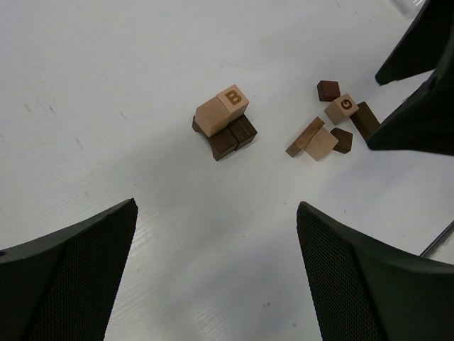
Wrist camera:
**Question:** Trading the positions of the loose blocks located at [323, 135] and the tower located at [223, 125], which of them, the loose blocks located at [323, 135] or the tower located at [223, 125], moves to the right?
1: the tower
2: the loose blocks
**Answer:** 1

**Question:** If a vertical line swept across the image from right to left, which would it hit last: the loose blocks located at [323, 135] or the tower located at [223, 125]?
1: the loose blocks
2: the tower
**Answer:** 2

